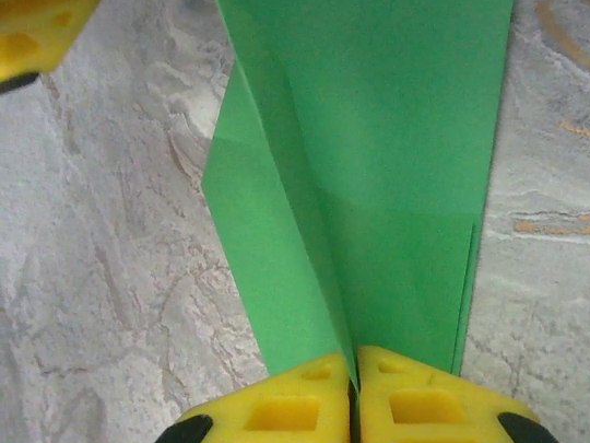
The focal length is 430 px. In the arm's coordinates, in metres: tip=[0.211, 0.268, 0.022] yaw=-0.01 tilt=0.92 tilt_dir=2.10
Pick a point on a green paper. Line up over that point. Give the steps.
Green paper: pixel (345, 175)
Going straight down, the gripper lands at: (372, 368)
Error right in the image ≈ -0.003 m
Error up in the image ≈ 0.047 m
Image right, in the arm's axes = (cos(yaw), sin(yaw)) = (cos(-0.01), sin(-0.01)) = (1.000, -0.010)
Image up, in the arm's axes = (-sin(yaw), cos(yaw)) = (0.010, 1.000)
Move = error right * image right + error up * image up = -0.003 * (1.000, -0.010) + 0.047 * (0.010, 1.000) = (-0.003, 0.047) m
Goal = tip + move = (0.211, 0.268) + (-0.003, 0.047) = (0.208, 0.315) m
Length of the move = sqrt((-0.003)^2 + 0.047^2) = 0.047 m
Lined up before the move (within 0.02 m)? 0.047 >= 0.02, so no
